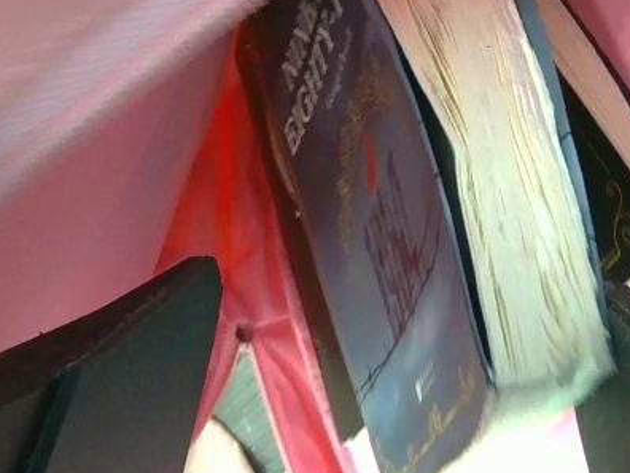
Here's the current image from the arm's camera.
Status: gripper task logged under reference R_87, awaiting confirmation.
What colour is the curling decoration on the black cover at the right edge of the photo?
The curling decoration on the black cover is gold.
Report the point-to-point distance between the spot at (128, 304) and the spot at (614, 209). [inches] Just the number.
5
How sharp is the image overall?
The image is rather soft and blurry, with little fine detail.
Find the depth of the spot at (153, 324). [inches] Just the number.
5
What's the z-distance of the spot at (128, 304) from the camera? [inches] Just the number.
5
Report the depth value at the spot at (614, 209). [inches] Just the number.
6
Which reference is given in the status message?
The reference is R_87.
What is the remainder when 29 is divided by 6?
The remainder when 29 is divided by 6 is 5.
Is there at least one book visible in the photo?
Yes, at least one book is visible in the photo.
